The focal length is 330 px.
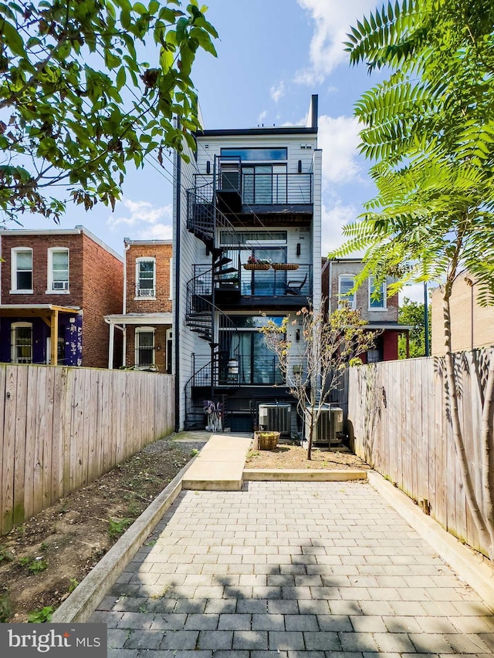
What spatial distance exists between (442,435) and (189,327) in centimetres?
804

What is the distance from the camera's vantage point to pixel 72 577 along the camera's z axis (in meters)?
2.61

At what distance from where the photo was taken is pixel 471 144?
7.17ft

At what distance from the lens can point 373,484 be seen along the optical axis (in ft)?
16.8

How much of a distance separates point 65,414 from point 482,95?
199 inches

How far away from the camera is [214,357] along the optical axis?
11102 mm

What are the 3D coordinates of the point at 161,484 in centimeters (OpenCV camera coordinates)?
(-128, 232, 495)

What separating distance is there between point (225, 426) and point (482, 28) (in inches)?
394

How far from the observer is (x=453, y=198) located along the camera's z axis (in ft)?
7.50

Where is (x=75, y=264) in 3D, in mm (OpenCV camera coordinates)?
(-6624, -2501, 12742)

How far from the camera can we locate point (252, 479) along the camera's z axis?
5438mm

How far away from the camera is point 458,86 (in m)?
2.23

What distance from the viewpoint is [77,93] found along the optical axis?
7.34 feet

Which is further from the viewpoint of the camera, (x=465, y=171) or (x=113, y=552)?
(x=113, y=552)

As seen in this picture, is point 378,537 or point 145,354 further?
point 145,354

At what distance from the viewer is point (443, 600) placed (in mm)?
2535

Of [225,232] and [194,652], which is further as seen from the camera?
[225,232]

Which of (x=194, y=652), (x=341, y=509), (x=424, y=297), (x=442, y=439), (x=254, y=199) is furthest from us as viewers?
(x=424, y=297)

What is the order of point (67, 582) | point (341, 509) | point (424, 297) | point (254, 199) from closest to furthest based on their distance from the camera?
point (67, 582), point (341, 509), point (254, 199), point (424, 297)

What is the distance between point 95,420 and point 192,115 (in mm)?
4322

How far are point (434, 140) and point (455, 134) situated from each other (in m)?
0.14

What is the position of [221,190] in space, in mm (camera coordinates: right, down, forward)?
(-852, -4577, 10883)

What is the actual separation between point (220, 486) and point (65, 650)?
303 cm
